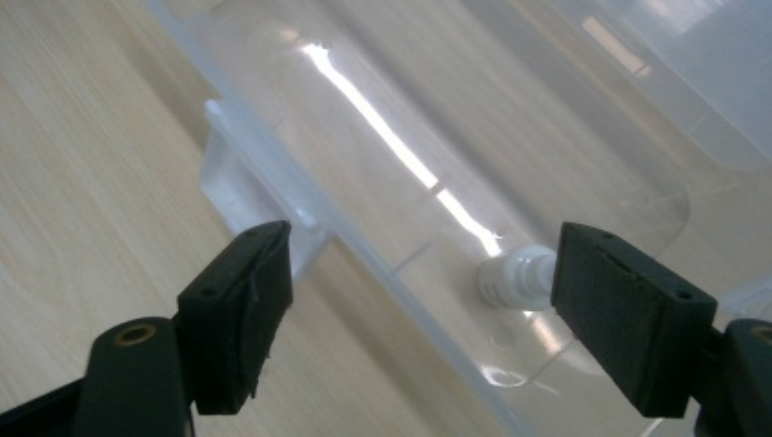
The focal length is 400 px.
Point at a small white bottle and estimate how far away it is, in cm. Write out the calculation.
Location: (516, 277)
Endpoints: (512, 307), (519, 248)
Size in pixels = √((519 − 512)² + (307 − 248)²) = 59 px
Actual size ≈ 2.8 cm
Depth = focal length × actual size ÷ size in pixels = 400 × 2.8 ÷ 59 = 19.0 cm
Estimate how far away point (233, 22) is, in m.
0.260
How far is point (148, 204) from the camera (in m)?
0.236
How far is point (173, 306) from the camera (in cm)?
22.5
